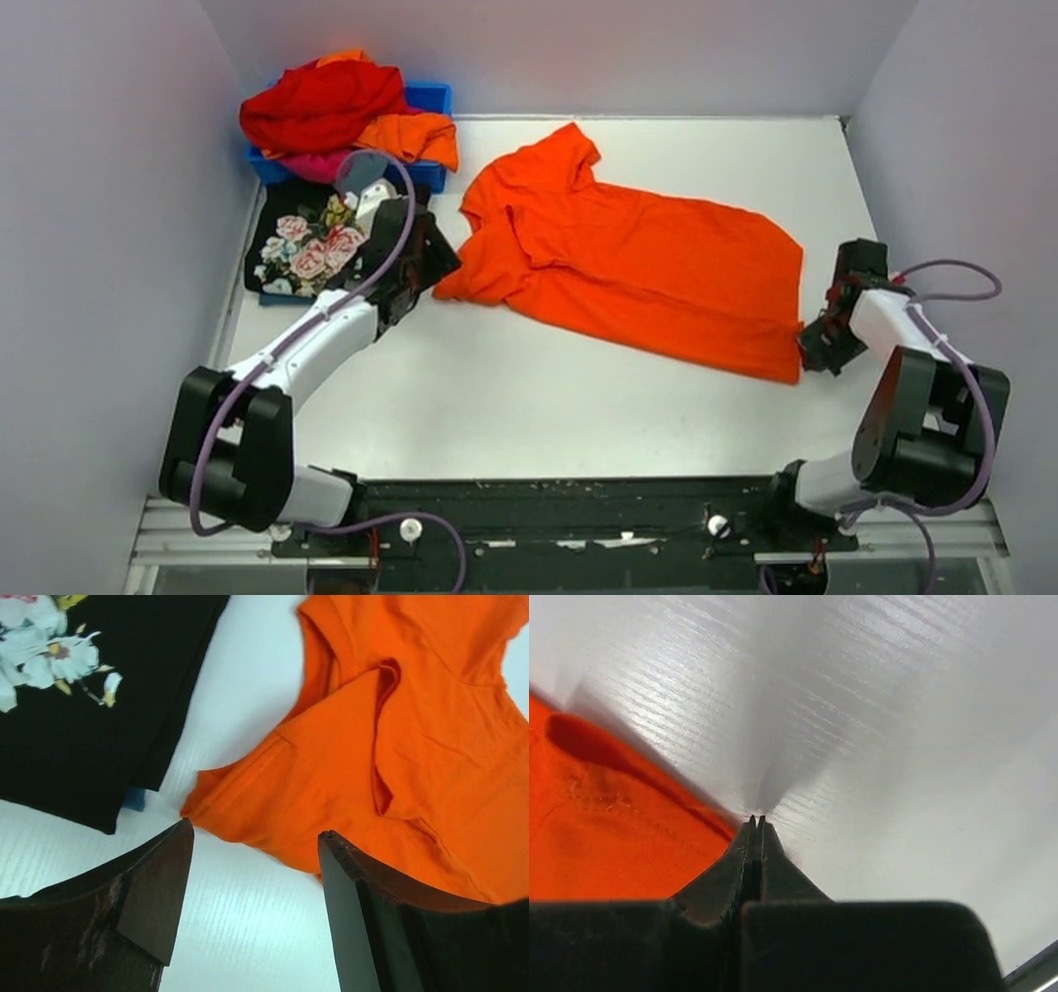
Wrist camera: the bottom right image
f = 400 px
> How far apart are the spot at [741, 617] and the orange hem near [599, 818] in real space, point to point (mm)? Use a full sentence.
Going straight from the spot at [741, 617] to the orange hem near [599, 818] covers 88 mm.
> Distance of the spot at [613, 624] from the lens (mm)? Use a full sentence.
The camera sees the spot at [613, 624] at a depth of 119 mm.
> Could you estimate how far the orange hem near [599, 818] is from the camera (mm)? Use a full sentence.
The distance from the camera to the orange hem near [599, 818] comes out to 145 mm.
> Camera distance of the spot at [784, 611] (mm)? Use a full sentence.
The spot at [784, 611] has a depth from the camera of 120 mm.
